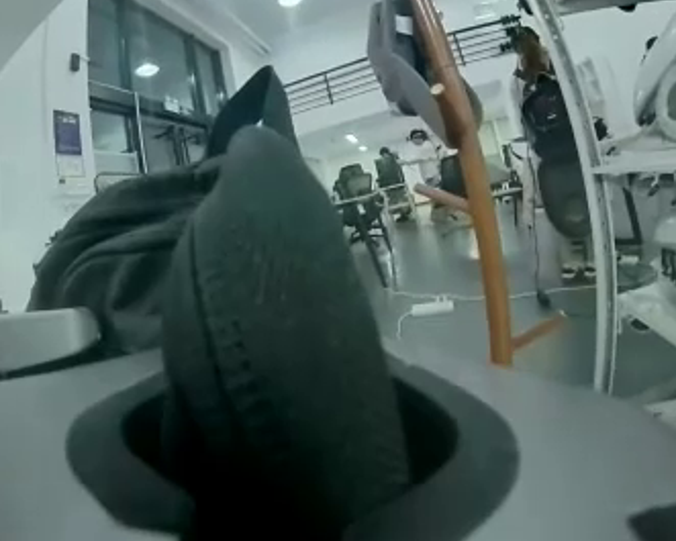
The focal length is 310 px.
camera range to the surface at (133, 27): 2.90m
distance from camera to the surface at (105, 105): 2.67m
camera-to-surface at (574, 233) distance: 1.36m
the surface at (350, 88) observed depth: 5.37m
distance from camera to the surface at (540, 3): 0.52m
